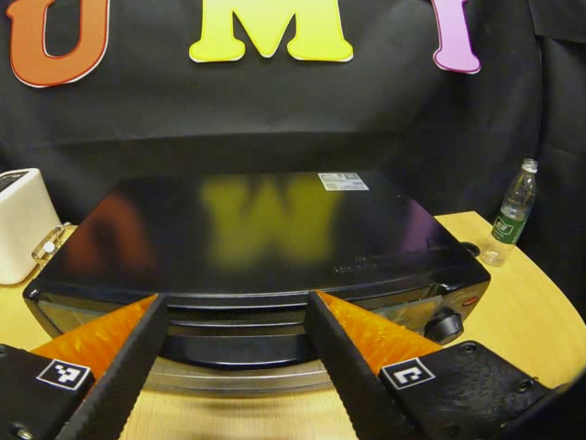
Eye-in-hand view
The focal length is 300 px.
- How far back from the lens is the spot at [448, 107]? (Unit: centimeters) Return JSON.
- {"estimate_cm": 56.9}
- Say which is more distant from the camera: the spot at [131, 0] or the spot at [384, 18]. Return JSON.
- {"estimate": "spot at [384, 18]"}
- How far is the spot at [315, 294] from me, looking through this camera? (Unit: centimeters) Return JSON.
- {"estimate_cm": 14.2}
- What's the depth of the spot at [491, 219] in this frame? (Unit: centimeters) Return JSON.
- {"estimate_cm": 72.4}
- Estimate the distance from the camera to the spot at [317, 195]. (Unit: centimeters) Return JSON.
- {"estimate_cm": 25.4}
